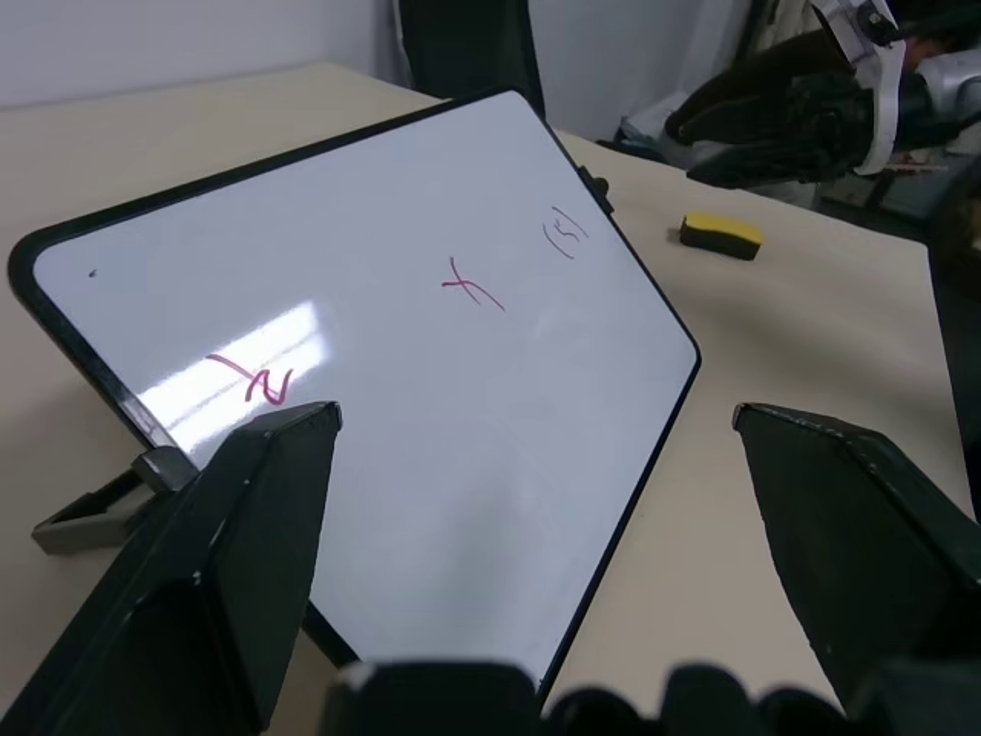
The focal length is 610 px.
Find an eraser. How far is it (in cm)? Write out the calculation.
Location: (719, 235)
Endpoints: (680, 225), (761, 244)
Apparent size = √((761 − 680)² + (244 − 225)²) = 83 px
Real size ≈ 7.2 cm
Distance = focal length × real size / apparent size = 610 × 7.2 / 83 = 52.9 cm
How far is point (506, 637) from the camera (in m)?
0.218
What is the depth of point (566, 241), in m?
0.342
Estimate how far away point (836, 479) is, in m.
0.076
